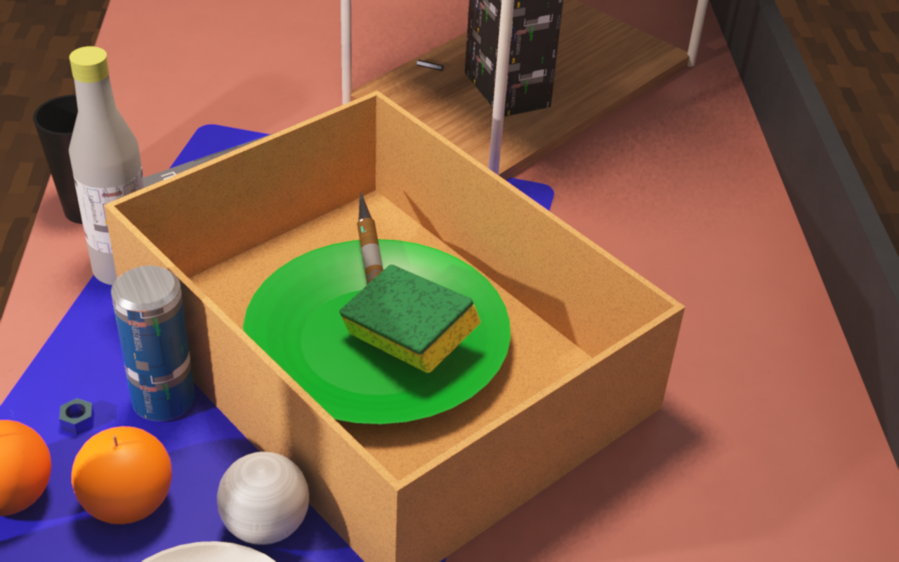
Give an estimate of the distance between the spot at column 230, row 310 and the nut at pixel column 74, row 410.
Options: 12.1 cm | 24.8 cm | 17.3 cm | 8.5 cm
17.3 cm
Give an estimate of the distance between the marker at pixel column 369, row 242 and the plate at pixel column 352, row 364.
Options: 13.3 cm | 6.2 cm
13.3 cm
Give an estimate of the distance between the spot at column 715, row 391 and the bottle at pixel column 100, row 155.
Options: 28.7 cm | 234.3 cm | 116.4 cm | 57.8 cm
57.8 cm
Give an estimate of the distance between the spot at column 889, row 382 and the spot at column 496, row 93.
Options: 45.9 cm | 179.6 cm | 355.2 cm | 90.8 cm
45.9 cm
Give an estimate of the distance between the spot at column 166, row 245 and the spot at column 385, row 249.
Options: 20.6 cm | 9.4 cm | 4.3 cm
20.6 cm
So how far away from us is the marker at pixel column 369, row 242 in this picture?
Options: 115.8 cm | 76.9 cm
115.8 cm
